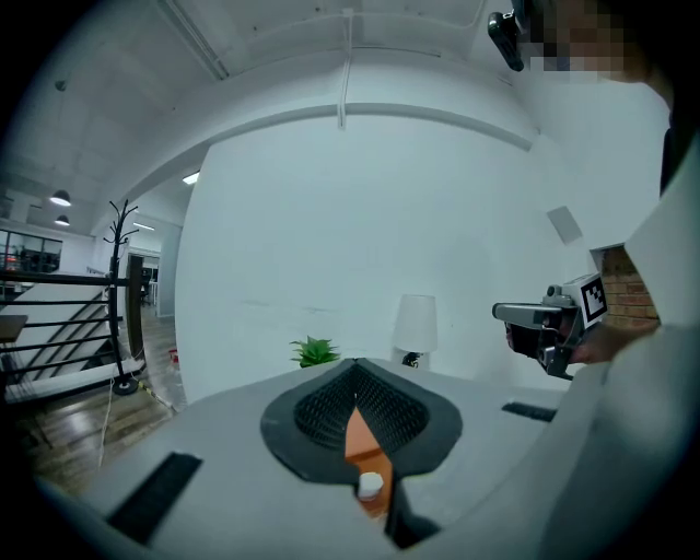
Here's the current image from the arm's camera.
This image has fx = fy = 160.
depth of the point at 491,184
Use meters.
0.623 m.
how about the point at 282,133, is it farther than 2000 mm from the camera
No.
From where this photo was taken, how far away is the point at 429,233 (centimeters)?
64.8 cm.
